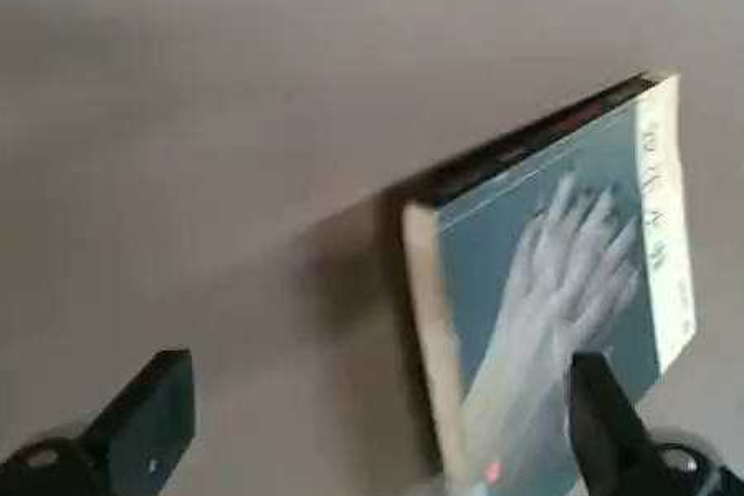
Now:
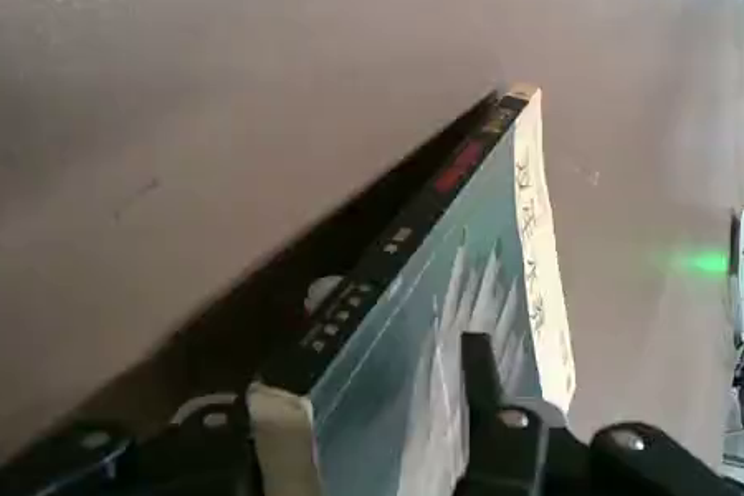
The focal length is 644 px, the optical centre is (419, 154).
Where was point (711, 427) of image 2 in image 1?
out of view
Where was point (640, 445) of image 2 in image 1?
on the gripper
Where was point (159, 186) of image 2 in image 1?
[412, 114]
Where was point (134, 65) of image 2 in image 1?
[407, 44]
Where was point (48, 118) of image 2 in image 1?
[366, 69]
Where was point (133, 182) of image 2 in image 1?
[400, 109]
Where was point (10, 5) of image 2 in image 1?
[356, 10]
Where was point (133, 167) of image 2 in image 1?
[401, 101]
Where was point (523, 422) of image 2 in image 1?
on the gripper
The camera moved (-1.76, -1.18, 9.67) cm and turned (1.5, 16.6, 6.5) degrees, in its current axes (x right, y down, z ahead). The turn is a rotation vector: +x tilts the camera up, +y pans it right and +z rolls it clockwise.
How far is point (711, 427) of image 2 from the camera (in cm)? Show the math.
Match in image 1: out of view, so can't triangulate
Estimated depth ≈ 86.1 cm
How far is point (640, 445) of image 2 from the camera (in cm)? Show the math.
Match in image 1: it moves with the camera, so can't triangulate
Estimated depth ≈ 9.9 cm
